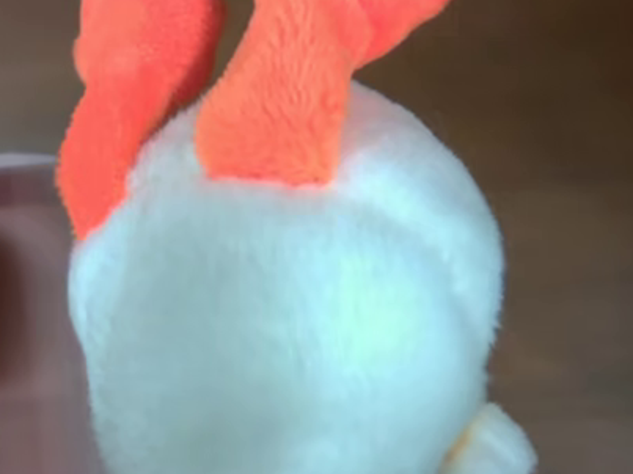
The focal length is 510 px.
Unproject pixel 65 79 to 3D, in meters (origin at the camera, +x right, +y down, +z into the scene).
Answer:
(-0.162, -0.102, 0.318)

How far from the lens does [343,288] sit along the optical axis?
0.061m

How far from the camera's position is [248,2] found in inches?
12.31

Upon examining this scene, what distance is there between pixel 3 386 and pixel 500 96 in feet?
1.144

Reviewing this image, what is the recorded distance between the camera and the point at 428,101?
0.302 meters

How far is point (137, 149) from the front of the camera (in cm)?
7.7

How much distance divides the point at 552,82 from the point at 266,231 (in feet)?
0.945

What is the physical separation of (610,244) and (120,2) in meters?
0.288

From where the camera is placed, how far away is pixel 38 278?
1.009 ft

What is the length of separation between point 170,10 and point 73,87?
277 millimetres

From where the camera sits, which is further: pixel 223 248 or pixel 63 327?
pixel 63 327

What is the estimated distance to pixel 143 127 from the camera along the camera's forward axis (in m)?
0.078

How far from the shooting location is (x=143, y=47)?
80mm

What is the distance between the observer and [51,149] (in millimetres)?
314

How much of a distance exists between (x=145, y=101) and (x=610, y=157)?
0.945 feet

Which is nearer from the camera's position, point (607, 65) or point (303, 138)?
point (303, 138)

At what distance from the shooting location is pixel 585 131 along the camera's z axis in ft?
0.970

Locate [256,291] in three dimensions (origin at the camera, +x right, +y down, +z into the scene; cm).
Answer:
(-0.7, 0.6, 6.0)

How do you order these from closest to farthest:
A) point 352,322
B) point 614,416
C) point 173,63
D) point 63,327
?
point 352,322
point 173,63
point 614,416
point 63,327

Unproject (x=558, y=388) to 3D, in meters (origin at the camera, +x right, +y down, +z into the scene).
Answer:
(0.132, 0.083, 0.286)

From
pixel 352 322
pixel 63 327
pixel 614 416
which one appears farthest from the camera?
pixel 63 327
